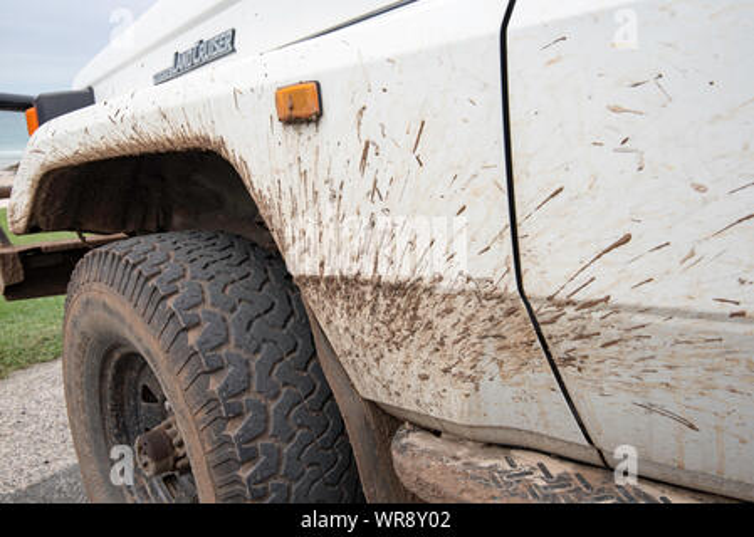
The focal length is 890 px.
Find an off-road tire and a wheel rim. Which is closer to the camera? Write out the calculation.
Off-road tire: at (209, 366), depth: about 142.0 cm
Wheel rim: at (145, 430), depth: about 186.0 cm
Depths: 142.0 < 186.0
Closer: off-road tire
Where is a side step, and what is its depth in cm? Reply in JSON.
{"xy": [513, 475], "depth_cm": 119.4}
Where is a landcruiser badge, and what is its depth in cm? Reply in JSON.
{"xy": [198, 56], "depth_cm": 183.6}
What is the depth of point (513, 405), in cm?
118.4
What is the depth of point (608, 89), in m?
1.036
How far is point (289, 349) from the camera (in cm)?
147.8
